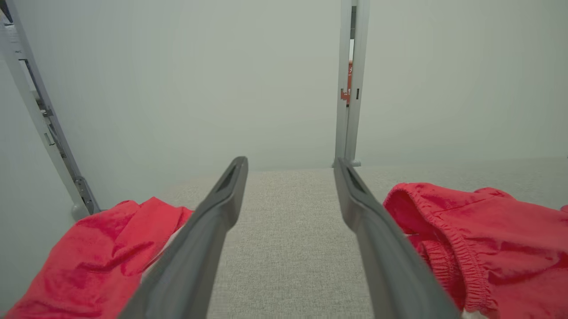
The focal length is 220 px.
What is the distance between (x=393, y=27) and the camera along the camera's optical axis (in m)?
0.629

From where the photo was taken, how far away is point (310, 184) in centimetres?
41.8

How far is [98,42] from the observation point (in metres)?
0.622

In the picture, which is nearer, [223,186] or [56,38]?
[223,186]

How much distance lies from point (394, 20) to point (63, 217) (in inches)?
43.06

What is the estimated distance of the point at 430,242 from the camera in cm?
21.4

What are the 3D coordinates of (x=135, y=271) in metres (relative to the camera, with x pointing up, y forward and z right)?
(-0.128, 0.223, -0.157)

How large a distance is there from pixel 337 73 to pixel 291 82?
0.485 ft

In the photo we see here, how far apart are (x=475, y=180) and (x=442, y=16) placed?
516 mm

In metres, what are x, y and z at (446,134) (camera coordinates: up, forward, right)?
(0.062, 0.762, 0.589)

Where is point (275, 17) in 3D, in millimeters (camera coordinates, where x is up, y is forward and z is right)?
(388, 615, -20)

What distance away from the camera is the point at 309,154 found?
785mm

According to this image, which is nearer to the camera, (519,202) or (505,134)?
(519,202)

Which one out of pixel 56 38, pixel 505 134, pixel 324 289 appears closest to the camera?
pixel 324 289

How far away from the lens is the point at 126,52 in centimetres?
63.6

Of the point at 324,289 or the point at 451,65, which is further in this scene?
the point at 451,65

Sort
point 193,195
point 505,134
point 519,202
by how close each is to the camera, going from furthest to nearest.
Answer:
point 505,134, point 193,195, point 519,202

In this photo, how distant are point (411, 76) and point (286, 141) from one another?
17.84 inches

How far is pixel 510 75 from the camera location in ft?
2.238

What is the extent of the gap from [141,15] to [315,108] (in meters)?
0.583

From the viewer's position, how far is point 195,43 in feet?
2.083

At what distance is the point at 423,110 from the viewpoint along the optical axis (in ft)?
2.382

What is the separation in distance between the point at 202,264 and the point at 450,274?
0.786 feet
